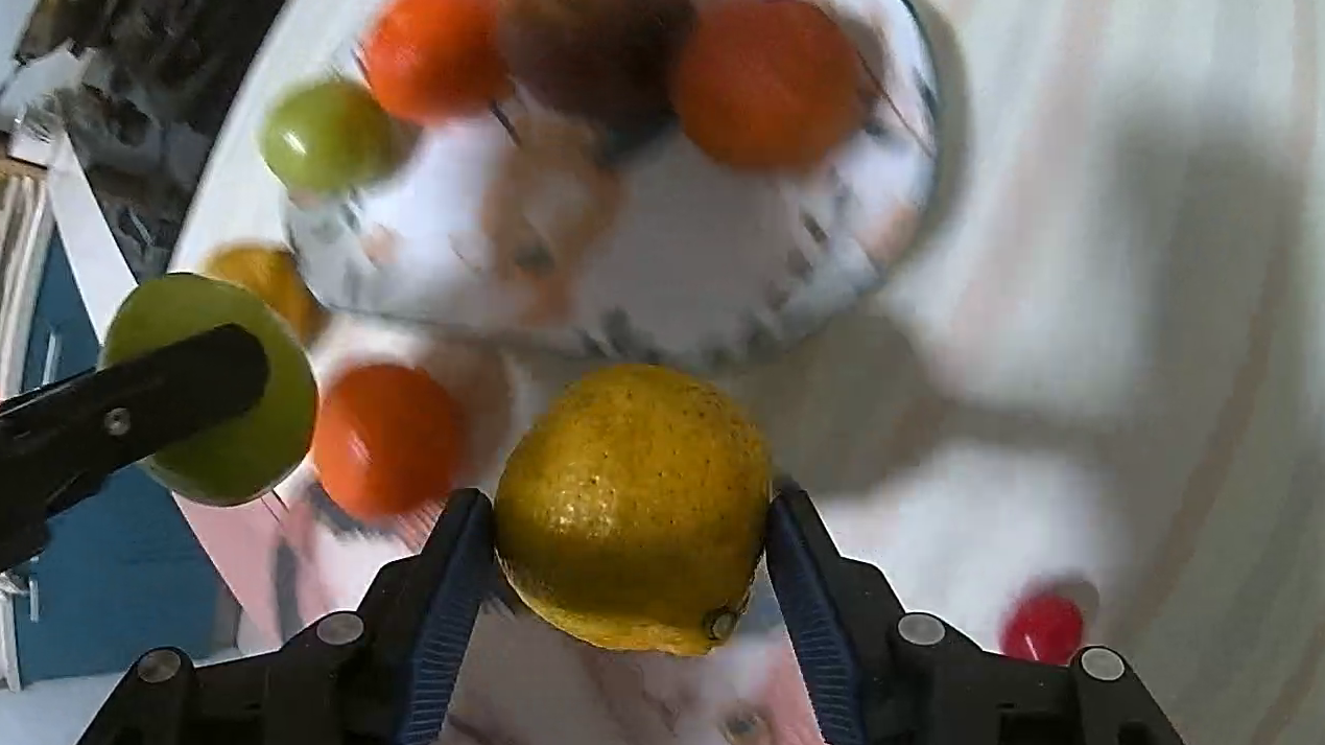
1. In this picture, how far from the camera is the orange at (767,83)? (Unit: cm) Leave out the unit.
15.2
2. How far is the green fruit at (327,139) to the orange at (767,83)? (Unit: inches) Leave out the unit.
7.1
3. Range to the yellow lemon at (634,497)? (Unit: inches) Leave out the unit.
4.0
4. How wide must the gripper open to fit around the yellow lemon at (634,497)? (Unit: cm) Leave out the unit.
4.7
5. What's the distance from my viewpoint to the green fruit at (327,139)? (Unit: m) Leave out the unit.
0.236
